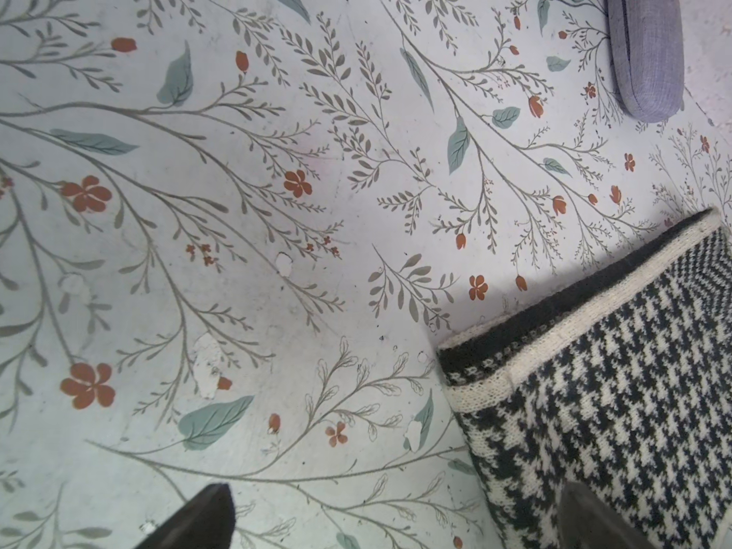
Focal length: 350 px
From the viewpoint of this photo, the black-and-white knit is 25.0 centimeters away.
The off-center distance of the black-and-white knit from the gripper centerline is 14.8 centimeters right.
